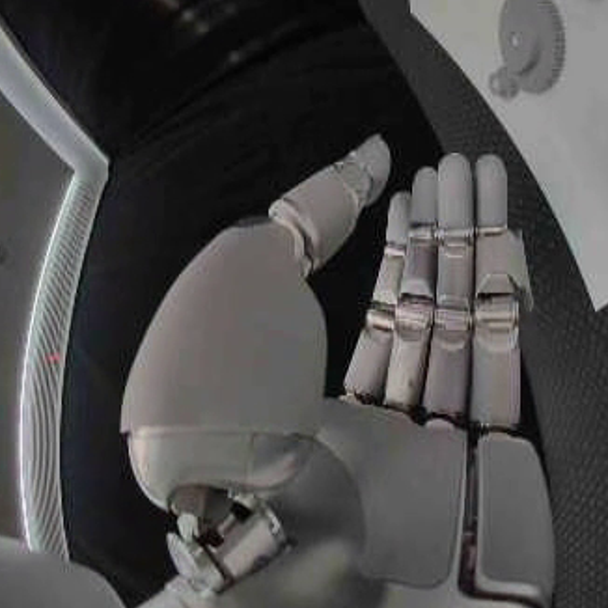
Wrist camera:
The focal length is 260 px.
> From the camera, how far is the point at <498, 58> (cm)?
about 12.8 cm
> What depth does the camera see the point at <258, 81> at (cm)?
about 104.8 cm
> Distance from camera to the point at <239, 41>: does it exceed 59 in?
nope
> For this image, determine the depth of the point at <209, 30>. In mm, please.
about 896 mm
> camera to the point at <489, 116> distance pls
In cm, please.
about 17.8 cm
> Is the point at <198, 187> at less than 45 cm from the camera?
nope
